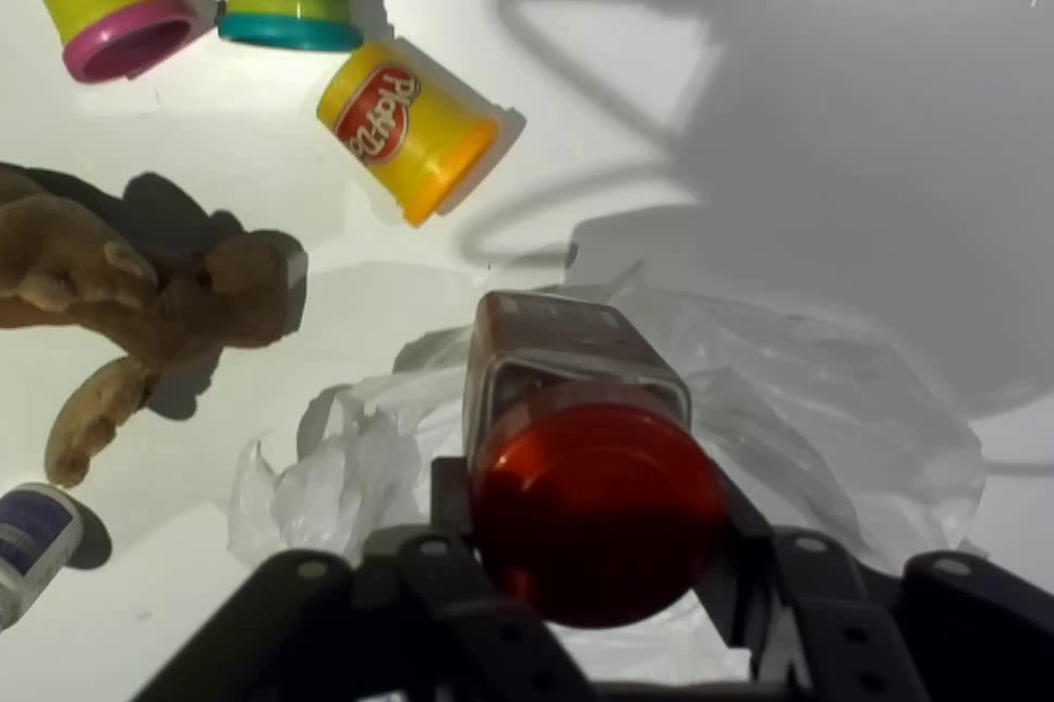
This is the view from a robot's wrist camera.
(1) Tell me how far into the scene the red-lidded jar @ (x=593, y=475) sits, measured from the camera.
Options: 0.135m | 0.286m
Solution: 0.135m
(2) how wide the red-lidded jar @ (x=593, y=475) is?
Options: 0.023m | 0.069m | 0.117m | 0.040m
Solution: 0.040m
